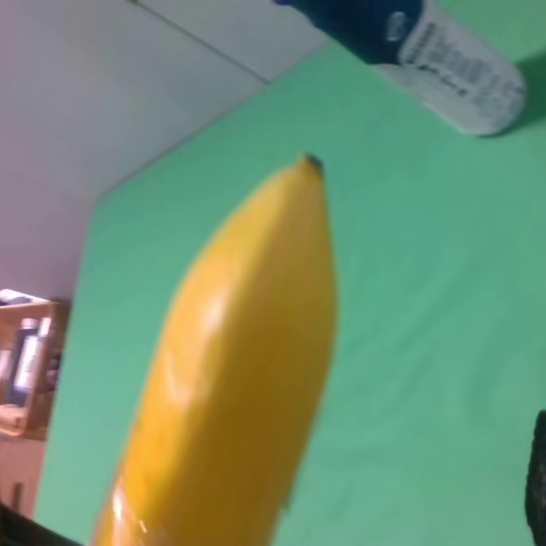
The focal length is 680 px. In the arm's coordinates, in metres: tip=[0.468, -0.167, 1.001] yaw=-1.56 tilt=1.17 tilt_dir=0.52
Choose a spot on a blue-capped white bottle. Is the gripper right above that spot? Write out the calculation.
Blue-capped white bottle: at (423, 46)
Going straight down, the gripper lands at: (266, 453)
Offset right in the picture ≈ -0.043 m (measured parallel to the ground, though from here the point appears right of the landing spot)
Offset up in the picture ≈ 0.269 m
Picture right, in the arm's axes = (cos(yaw), sin(yaw)) = (cos(-1.56), sin(-1.56)) = (0.011, -1.000)
Picture up, in the arm's axes = (-sin(yaw), cos(yaw)) = (1.000, 0.011)
Move = offset right * picture right + offset up * picture up = -0.043 * (0.011, -1.000) + 0.269 * (1.000, 0.011) = (0.269, 0.046) m
New position = tip + move = (0.468, -0.167) + (0.269, 0.046) = (0.737, -0.121) m
Length of the move = sqrt(0.269^2 + 0.046^2) = 0.273 m
Lined up (within 0.02 m)? 0.273 >= 0.02, so no
